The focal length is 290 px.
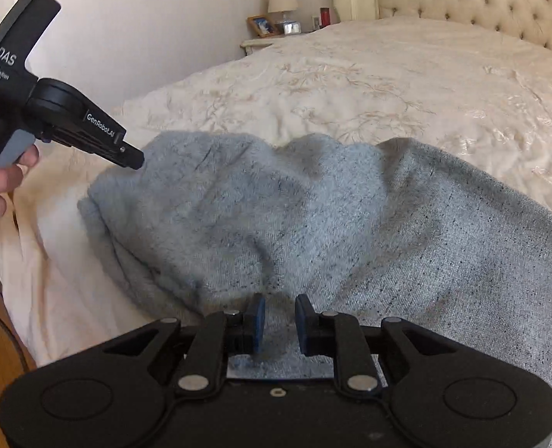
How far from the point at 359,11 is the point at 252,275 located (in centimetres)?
194.4

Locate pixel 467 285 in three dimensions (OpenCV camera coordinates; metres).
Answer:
(0.134, 0.042, 0.167)

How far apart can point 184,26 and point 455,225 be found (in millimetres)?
1698

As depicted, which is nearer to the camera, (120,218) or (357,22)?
(120,218)

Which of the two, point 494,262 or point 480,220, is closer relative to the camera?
point 494,262

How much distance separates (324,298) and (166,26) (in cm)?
163.9

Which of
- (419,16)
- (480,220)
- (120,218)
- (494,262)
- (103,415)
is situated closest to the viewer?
(103,415)

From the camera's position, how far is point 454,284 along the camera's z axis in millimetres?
170

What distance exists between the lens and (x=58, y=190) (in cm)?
36.9

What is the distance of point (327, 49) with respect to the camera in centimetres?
80.1

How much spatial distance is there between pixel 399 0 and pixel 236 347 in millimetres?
1951

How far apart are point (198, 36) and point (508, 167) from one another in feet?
5.588

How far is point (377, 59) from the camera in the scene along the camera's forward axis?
650mm

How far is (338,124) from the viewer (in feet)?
1.223

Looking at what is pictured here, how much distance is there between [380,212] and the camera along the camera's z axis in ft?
0.749

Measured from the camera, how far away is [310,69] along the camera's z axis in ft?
1.882

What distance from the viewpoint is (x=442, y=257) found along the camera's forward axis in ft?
0.614

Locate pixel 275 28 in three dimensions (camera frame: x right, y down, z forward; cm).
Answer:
(-0.6, -134.7, 165.8)

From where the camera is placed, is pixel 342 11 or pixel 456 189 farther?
pixel 342 11

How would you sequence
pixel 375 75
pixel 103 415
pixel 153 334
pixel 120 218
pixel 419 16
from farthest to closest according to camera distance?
1. pixel 419 16
2. pixel 375 75
3. pixel 120 218
4. pixel 153 334
5. pixel 103 415

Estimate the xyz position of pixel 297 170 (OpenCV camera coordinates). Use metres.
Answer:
(0.019, -0.047, 0.248)

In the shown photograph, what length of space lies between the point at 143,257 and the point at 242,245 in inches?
3.33

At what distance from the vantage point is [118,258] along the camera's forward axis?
231 mm
